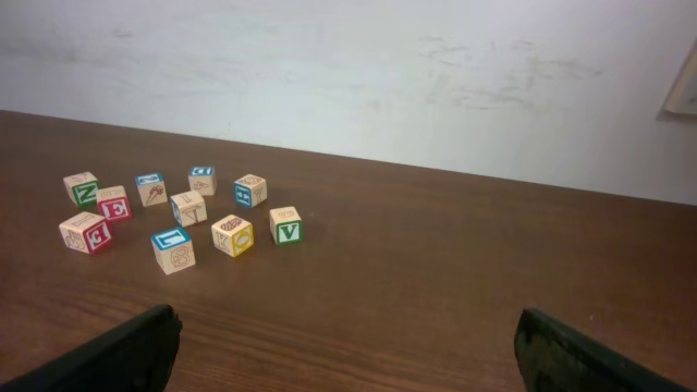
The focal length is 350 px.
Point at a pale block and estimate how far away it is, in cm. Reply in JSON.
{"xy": [233, 230], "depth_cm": 37.1}
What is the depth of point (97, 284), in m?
0.330
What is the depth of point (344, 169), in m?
0.595
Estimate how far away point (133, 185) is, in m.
0.499
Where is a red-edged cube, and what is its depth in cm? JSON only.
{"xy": [85, 233], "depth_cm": 35.7}
